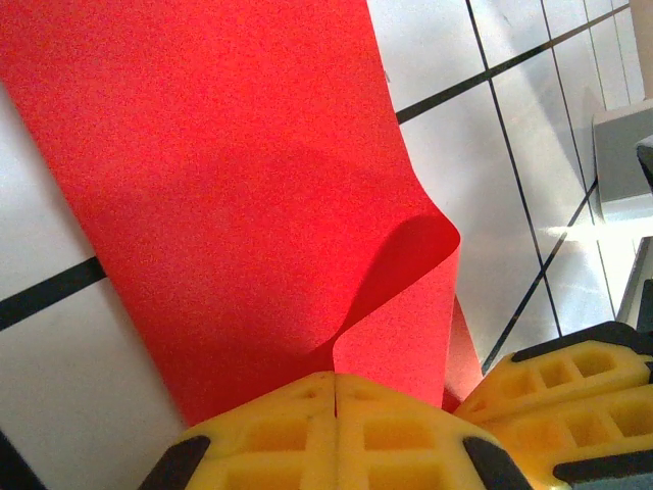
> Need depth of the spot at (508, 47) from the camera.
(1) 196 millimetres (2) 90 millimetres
1
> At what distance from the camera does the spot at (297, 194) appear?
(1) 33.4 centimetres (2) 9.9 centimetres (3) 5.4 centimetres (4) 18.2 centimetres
2
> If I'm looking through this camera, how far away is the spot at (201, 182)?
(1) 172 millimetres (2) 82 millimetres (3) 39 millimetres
2
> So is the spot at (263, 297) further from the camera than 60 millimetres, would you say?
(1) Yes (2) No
1
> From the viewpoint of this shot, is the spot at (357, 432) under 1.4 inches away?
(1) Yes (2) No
2
